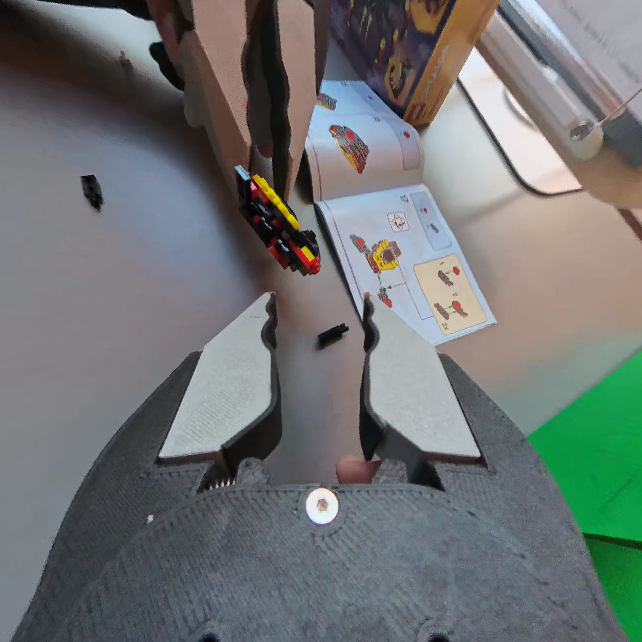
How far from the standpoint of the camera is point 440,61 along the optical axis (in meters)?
0.211

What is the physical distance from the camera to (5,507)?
4.90 inches

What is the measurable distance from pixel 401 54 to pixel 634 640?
42.8 centimetres

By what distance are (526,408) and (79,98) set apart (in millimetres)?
396

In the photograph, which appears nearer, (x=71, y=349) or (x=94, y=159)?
(x=71, y=349)

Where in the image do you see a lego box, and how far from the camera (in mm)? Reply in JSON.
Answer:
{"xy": [410, 52], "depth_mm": 214}

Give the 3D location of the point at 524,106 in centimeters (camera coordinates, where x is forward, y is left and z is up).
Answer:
(21.1, -15.9, 16.8)

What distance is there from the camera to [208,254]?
182mm

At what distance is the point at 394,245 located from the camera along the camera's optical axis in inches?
8.30

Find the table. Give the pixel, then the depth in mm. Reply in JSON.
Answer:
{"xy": [139, 278], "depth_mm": 169}

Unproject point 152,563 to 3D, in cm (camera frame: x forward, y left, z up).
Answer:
(4.3, 2.7, -3.8)

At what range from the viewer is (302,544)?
45 mm

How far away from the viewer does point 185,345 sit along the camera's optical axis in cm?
16.2

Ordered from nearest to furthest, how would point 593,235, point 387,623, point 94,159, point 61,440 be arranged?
point 387,623 < point 61,440 < point 94,159 < point 593,235

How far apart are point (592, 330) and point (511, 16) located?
25.2cm

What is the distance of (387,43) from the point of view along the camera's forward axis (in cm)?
22.8

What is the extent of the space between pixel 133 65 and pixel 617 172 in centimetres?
37.5

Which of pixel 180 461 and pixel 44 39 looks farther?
pixel 44 39

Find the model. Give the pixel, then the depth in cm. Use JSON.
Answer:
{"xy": [278, 225], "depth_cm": 14.0}

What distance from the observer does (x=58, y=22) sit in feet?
0.713
